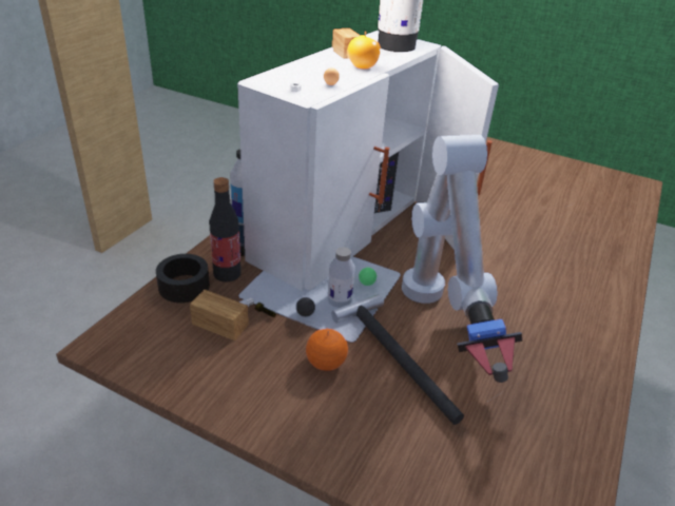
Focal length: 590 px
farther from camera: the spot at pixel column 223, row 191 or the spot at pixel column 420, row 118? The spot at pixel column 420, row 118
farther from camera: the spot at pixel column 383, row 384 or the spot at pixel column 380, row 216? The spot at pixel column 380, row 216
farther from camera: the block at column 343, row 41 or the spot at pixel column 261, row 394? The block at column 343, row 41
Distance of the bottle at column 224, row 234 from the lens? About 119.5 cm
